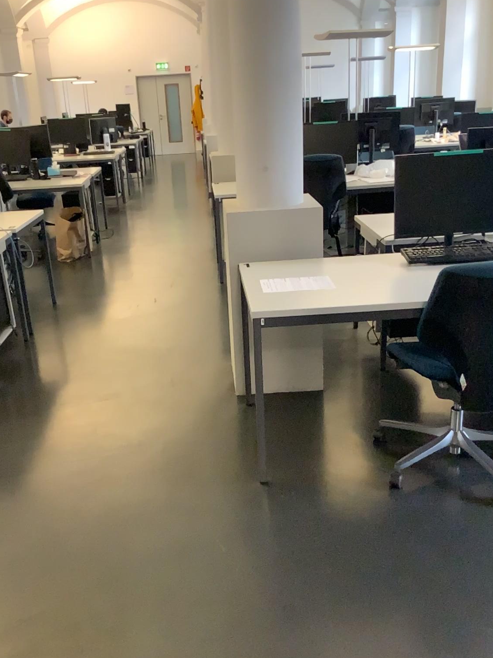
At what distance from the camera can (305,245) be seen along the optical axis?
136 inches

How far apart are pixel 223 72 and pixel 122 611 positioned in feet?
7.93

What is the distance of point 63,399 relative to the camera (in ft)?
12.1

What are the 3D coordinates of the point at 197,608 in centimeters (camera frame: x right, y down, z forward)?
(-15, 86, 211)

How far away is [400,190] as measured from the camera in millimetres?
3181

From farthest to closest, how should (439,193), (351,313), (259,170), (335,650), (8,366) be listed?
(8,366)
(259,170)
(439,193)
(351,313)
(335,650)

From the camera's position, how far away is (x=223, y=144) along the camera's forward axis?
344 centimetres

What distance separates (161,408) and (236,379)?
43 cm

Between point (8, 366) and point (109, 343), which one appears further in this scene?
point (109, 343)

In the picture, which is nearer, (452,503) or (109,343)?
(452,503)

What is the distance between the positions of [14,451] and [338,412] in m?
1.54

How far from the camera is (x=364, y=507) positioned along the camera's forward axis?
262cm

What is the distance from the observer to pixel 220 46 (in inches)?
128

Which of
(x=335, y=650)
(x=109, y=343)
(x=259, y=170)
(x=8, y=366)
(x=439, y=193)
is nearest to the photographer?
(x=335, y=650)

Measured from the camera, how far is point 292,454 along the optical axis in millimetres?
3025

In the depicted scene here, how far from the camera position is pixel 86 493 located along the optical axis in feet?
9.11

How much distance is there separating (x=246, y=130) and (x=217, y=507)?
180cm

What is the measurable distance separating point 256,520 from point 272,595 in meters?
0.43

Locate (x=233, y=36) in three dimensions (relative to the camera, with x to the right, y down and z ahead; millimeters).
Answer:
(-60, -1342, 3236)

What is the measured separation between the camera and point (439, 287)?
101 inches

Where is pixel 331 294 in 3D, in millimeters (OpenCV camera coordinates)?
(333, -134, 2746)

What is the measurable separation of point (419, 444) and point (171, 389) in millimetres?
1390

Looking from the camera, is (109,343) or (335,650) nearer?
(335,650)
